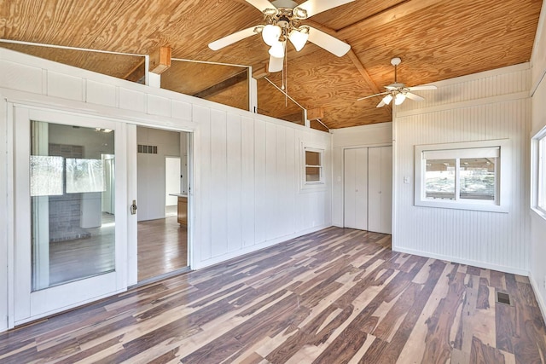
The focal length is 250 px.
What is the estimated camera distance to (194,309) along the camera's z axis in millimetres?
2682

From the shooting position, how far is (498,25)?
308 cm

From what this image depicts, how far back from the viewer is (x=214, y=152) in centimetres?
399

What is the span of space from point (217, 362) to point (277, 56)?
2.57 metres

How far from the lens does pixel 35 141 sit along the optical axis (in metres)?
2.51

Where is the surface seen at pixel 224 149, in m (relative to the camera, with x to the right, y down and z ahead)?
(-0.78, -0.53, 4.14)

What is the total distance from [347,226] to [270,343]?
16.2ft

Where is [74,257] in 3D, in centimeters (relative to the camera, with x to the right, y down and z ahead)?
(-215, 82, 277)

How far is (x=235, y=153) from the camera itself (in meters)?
4.30

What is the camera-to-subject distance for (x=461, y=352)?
2051mm

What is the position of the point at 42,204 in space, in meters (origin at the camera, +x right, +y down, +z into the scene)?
(-2.32, 0.22, 2.56)

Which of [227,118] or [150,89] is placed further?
[227,118]

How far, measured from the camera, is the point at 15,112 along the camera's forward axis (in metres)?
2.35

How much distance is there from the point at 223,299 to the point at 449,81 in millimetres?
4716

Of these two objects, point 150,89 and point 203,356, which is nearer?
point 203,356

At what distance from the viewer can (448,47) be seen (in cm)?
352

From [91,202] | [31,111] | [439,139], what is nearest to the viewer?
[31,111]

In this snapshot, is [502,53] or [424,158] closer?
[502,53]

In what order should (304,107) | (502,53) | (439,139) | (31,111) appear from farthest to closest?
(304,107) > (439,139) > (502,53) > (31,111)

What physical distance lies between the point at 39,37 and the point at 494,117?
5.80m

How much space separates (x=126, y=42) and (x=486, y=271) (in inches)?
227

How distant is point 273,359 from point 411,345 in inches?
45.9

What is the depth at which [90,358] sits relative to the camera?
1.96 metres
